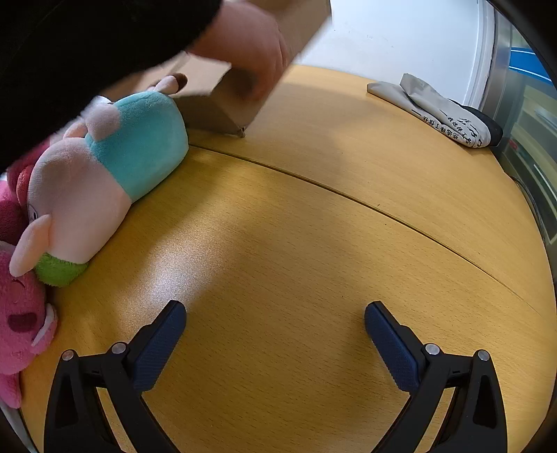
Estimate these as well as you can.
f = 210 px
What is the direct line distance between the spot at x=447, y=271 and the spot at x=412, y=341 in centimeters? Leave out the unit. 10.0
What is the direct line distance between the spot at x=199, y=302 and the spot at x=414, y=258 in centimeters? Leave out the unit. 15.1
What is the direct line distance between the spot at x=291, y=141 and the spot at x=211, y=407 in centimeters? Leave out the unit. 24.9
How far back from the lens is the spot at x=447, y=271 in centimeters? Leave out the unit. 12.8
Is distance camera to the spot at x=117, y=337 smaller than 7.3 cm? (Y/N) N
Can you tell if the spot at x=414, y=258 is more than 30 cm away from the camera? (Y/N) N
